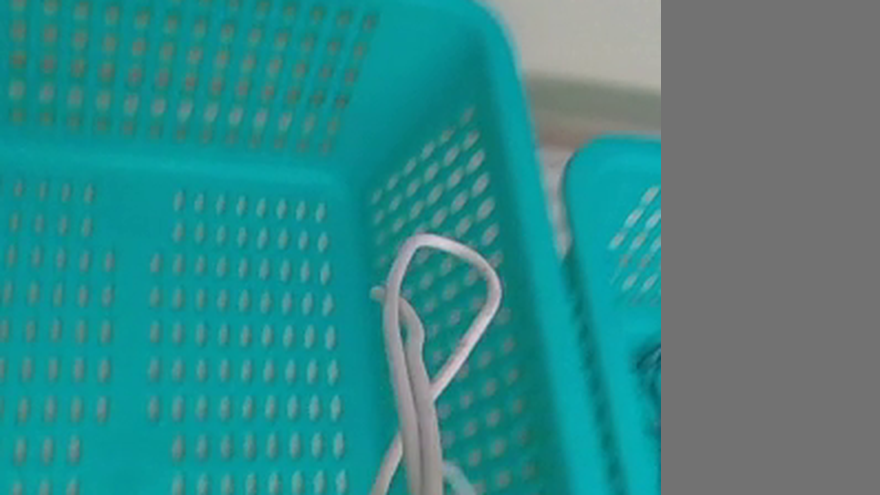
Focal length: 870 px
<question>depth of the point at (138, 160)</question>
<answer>372 mm</answer>
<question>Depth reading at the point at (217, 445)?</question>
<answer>330 mm</answer>
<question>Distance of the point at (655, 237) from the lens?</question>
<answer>360 mm</answer>
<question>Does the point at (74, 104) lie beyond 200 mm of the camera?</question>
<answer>yes</answer>
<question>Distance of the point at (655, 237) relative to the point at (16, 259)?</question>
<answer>258 mm</answer>
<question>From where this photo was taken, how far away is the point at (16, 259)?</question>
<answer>344 mm</answer>
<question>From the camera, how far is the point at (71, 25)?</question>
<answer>323 mm</answer>
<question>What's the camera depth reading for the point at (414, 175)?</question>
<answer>354 mm</answer>
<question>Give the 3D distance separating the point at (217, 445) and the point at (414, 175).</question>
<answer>130 mm</answer>
